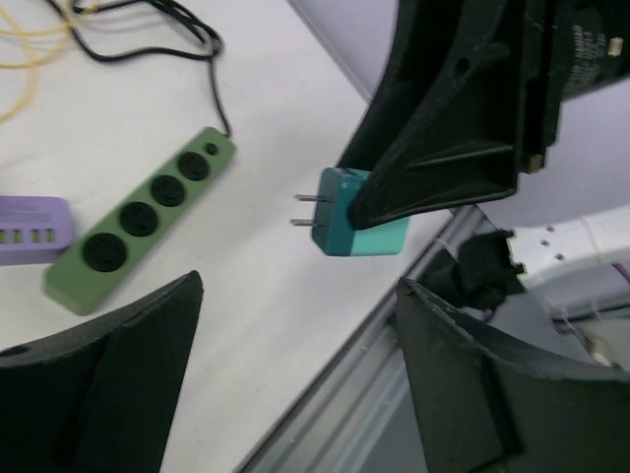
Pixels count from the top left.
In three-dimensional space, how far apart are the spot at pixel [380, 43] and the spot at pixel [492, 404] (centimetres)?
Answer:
78.7 cm
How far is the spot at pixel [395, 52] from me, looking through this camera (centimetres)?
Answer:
19.6 cm
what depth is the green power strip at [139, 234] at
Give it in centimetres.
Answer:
35.4 cm
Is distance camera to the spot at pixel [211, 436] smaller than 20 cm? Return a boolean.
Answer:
false
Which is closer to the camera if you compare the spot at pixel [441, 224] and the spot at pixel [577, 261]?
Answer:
the spot at pixel [577, 261]
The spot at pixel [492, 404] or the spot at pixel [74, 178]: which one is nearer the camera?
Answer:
the spot at pixel [492, 404]
